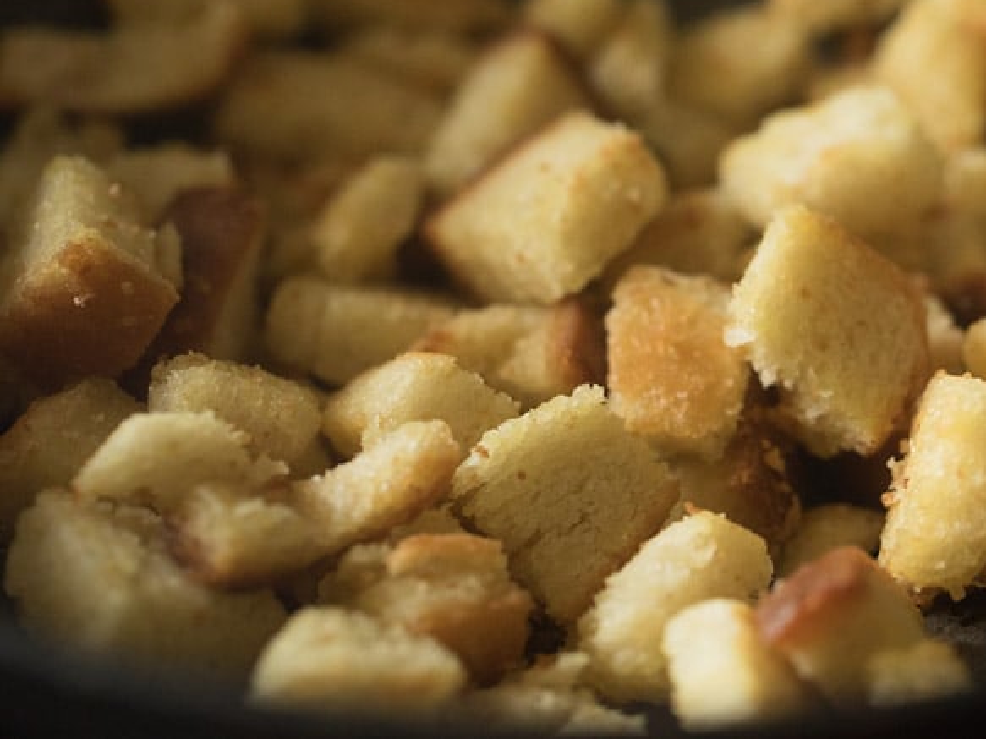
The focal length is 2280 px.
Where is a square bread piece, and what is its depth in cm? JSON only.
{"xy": [831, 332], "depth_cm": 24.4}
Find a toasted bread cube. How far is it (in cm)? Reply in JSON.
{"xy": [312, 509], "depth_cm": 22.2}
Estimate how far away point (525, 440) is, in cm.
23.1
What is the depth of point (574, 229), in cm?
26.0
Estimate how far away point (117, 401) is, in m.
0.240
